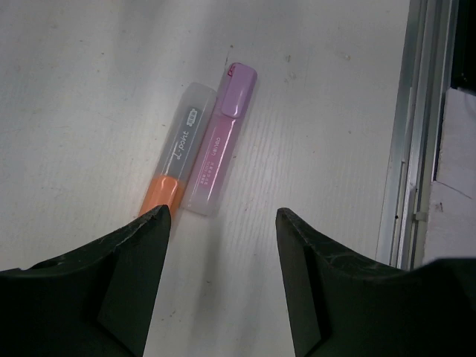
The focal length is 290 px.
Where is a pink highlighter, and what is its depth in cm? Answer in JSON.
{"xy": [207, 178], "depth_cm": 21.4}
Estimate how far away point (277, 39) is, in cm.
24.2
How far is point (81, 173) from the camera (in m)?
0.205
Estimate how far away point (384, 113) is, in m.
0.256
